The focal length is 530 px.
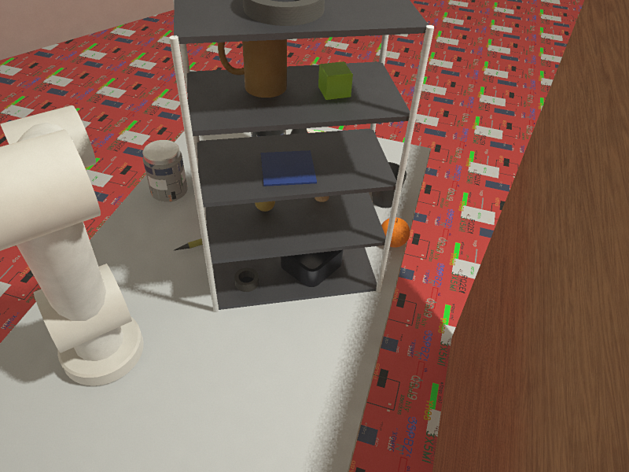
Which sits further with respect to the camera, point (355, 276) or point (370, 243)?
point (355, 276)

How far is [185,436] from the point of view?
85.5cm

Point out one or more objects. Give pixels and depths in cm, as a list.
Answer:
- jar (165,171): 118.1 cm
- cube (335,80): 79.1 cm
- tile (288,168): 90.2 cm

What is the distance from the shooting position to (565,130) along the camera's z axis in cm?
99.3

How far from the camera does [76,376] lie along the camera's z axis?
891 millimetres

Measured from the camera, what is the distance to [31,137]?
718 millimetres

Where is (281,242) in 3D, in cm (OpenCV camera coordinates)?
(-6.2, 1.2, 97.1)

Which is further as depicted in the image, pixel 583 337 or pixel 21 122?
pixel 21 122

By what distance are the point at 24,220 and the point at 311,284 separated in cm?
60.0

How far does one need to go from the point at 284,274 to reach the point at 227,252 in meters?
0.181

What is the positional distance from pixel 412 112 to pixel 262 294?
477 mm

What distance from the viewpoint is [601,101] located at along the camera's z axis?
80.6 centimetres

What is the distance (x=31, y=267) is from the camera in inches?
27.17

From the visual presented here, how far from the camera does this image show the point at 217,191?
858 mm

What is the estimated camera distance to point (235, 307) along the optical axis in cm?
104.1

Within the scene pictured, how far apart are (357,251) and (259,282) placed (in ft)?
0.749

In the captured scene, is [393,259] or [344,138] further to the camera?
[393,259]

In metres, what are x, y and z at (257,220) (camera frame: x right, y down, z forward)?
(-0.109, -0.029, 1.010)
